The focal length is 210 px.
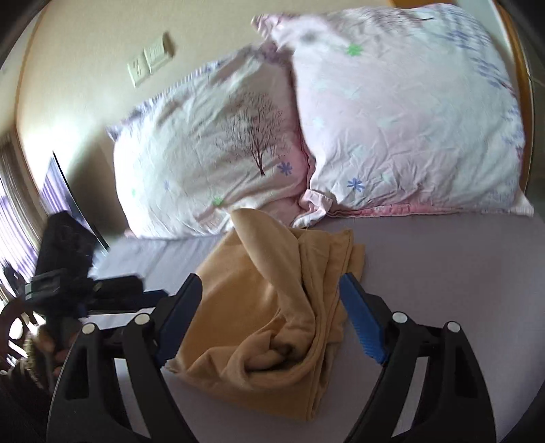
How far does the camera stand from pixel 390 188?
0.26 metres

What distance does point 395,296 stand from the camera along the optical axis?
19.9cm

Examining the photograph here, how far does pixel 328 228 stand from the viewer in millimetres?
338

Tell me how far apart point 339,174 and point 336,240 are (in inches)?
3.76

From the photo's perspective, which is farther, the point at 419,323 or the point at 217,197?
the point at 217,197

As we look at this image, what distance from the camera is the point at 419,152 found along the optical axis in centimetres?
21.0

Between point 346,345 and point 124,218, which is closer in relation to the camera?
point 346,345

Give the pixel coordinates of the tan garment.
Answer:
(279, 307)

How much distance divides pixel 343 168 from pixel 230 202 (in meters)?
0.19

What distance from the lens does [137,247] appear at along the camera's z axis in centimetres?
49.9

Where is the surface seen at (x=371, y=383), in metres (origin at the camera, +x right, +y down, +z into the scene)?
(0.092, 0.147, 0.133)

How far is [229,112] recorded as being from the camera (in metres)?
0.29

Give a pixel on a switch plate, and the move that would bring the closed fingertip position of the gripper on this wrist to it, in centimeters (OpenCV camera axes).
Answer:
(150, 65), offset (-31.1, -43.8, 22.0)

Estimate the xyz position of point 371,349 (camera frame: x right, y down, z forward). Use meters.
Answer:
(0.042, 0.053, 0.069)

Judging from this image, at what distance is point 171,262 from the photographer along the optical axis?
393 millimetres

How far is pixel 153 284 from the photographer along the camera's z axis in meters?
0.35

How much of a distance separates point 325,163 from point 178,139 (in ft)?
0.82

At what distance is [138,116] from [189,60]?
0.584ft

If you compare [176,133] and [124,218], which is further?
[124,218]
